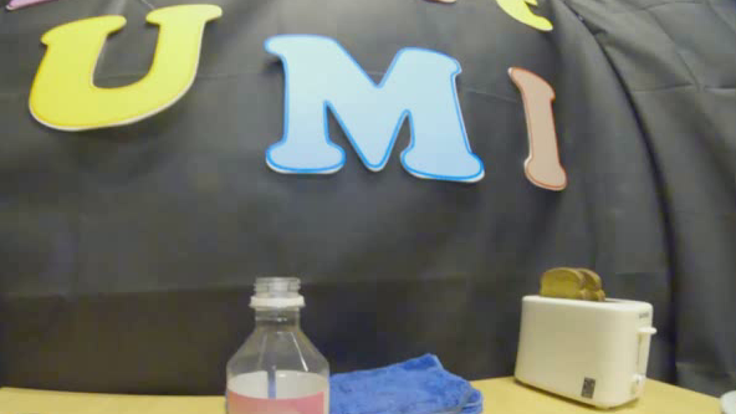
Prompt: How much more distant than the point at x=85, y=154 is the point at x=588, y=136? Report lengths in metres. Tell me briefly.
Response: Around 0.374m, I think.

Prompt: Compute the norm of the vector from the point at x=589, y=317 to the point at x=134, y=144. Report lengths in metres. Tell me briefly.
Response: approx 0.741m

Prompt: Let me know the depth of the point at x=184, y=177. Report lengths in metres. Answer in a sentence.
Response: It's roughly 0.549m from the lens.

